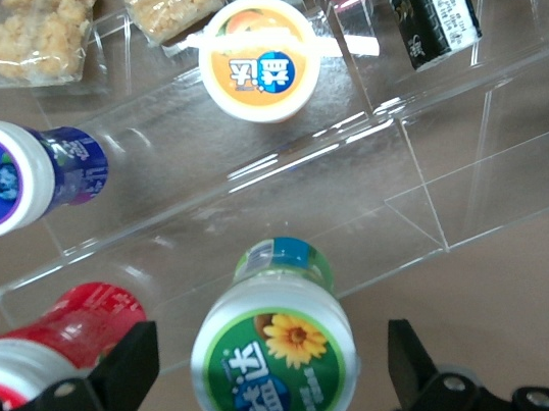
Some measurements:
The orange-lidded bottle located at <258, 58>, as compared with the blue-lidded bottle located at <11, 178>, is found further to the right in the image.
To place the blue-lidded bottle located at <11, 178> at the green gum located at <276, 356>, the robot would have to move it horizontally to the right in the image.
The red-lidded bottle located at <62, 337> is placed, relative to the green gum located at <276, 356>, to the left in this shot.
